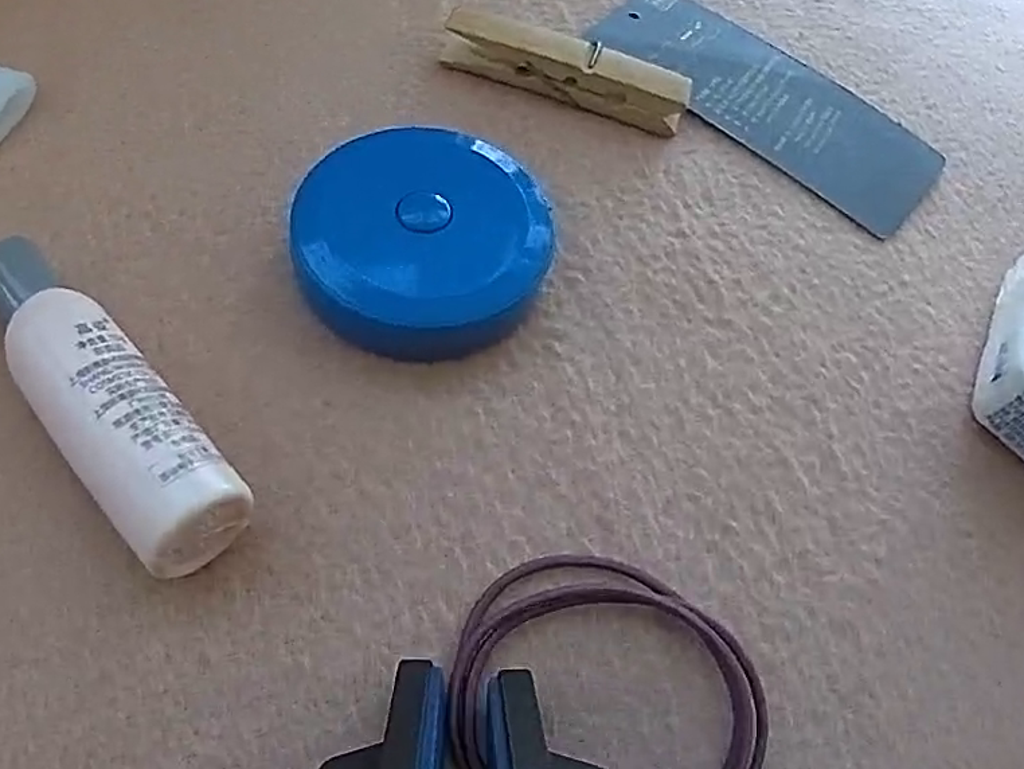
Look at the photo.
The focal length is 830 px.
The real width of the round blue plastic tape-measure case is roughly 4.8cm.
